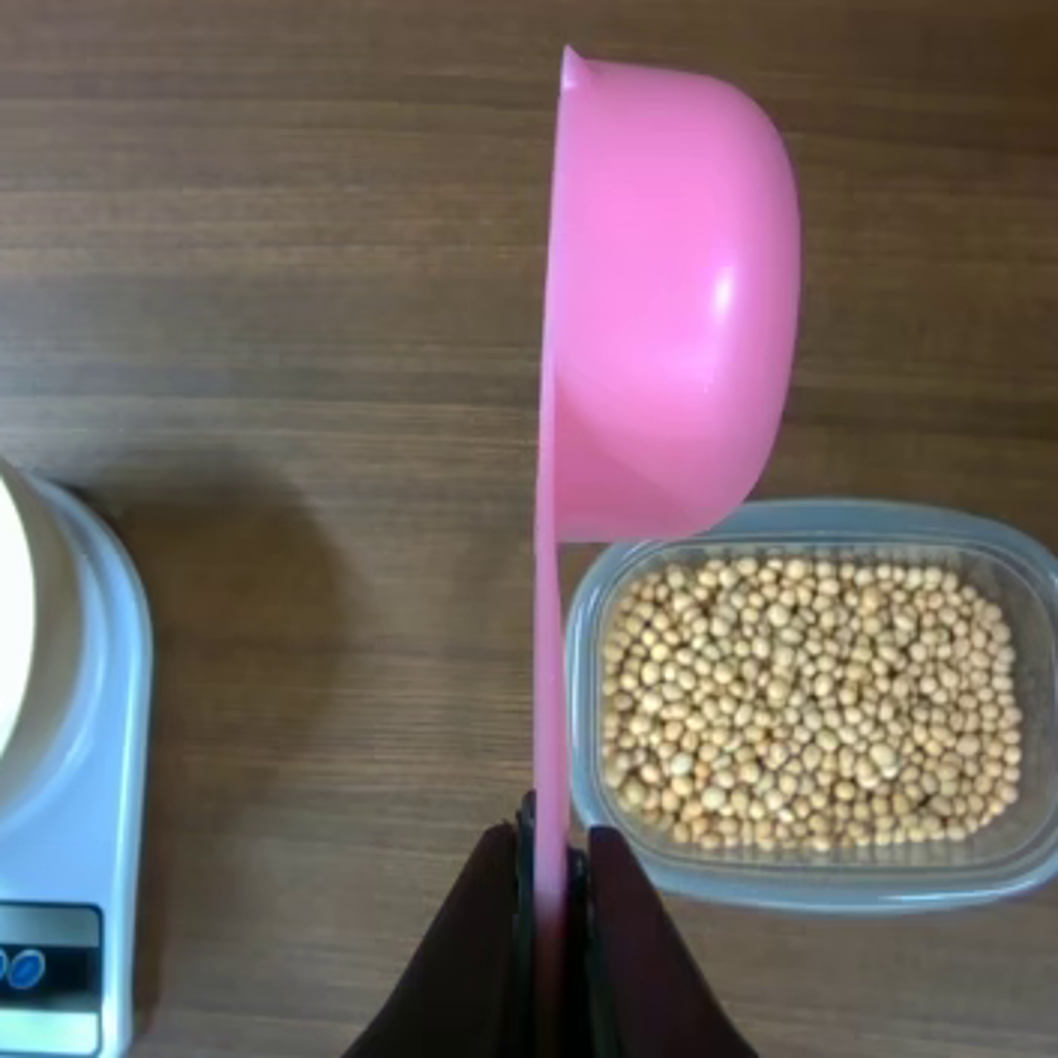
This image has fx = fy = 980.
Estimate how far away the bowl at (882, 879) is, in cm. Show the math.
Physical size ≈ 12.3 cm
Edges: (834, 502), (834, 912)
Size in pixels = 912 − 502 = 410 px
Distance = focal length × physical size / size in pixels = 980 × 12.3 / 410 = 29.4 cm
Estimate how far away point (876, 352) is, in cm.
38.5
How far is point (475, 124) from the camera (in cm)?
41.1
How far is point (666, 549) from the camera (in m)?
0.309
